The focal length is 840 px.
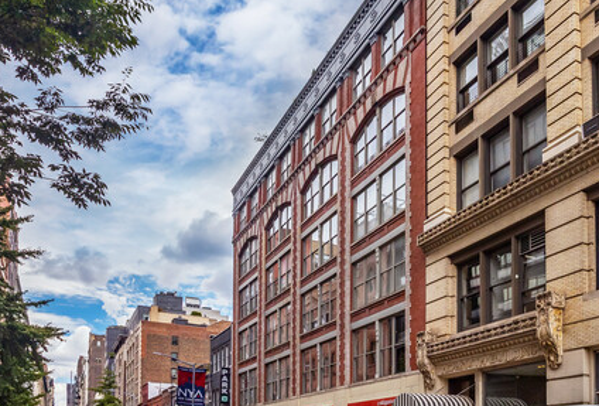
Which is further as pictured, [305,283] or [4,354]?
[305,283]

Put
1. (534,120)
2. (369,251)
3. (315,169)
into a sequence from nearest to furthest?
(534,120), (369,251), (315,169)

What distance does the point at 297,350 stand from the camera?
4780cm

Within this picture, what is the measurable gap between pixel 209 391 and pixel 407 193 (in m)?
45.4

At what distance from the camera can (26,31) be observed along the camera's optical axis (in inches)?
463

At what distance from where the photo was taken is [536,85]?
77.9ft

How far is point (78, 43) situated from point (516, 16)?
55.8 feet

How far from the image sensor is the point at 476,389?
2576cm

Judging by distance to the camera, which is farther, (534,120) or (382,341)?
(382,341)

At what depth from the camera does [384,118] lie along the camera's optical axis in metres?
37.3

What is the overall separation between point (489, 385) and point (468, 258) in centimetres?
419

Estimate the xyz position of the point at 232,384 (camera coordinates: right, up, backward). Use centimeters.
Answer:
(-512, -1383, -6431)

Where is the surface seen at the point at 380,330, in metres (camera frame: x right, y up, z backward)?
(3.46, -5.41, -35.54)

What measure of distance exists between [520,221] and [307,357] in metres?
24.9

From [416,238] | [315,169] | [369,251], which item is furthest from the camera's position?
[315,169]

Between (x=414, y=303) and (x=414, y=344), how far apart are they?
5.00 feet

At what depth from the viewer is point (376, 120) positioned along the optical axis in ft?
126

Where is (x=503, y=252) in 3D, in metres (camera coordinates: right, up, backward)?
(6.25, -1.51, -25.43)

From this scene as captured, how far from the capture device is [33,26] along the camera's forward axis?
38.6 feet

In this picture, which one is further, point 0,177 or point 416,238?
point 416,238

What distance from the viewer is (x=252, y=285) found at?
61606 mm

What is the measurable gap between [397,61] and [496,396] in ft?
51.2

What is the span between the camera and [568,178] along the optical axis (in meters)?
21.3
